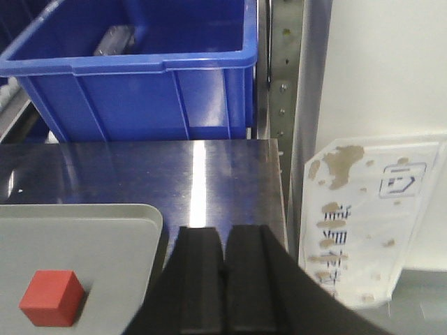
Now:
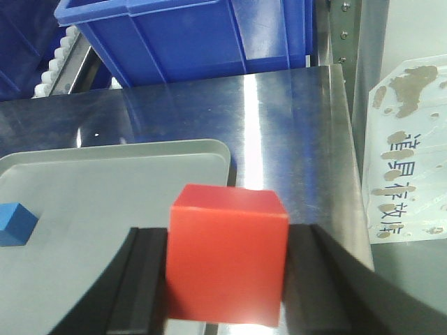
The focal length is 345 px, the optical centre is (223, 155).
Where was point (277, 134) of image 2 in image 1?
[213, 202]
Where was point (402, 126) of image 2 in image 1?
[335, 197]
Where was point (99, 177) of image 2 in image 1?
[16, 240]
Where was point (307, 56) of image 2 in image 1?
[248, 128]
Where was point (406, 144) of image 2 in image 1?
[339, 214]
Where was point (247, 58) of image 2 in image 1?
[190, 125]
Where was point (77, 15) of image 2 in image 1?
[18, 68]
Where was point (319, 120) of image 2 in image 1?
[254, 191]
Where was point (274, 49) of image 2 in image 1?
[216, 119]
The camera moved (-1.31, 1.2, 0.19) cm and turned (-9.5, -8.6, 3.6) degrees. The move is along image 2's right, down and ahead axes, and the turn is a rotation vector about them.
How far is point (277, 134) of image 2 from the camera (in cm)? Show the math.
In image 1: (213, 202)
Lens distortion: small
With the camera's turn undone = (213, 202) rotated by (9.5, 8.6, -3.6) degrees = (266, 143)
Shift in x = 266 − 277 = -11 px
Pixels from centre = 266 − 223 = 43 px
Depth = (focal length × move right − pixels from centre × move ahead) ÷ shift = (345 × (-1.31) − 43 × 0.19) ÷ (-11) = (-451.95 − 8.17) ÷ (-11) = -460.12 ÷ (-11) = 41.8 cm
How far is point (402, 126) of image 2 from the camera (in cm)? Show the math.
In image 1: (335, 197)
Lens distortion: small
With the camera's turn undone = (335, 197) rotated by (9.5, 8.6, -3.6) degrees = (396, 131)
Shift in x = 396 − 402 = -6 px, too small to triangulate
Depth ≈ 79.9 cm
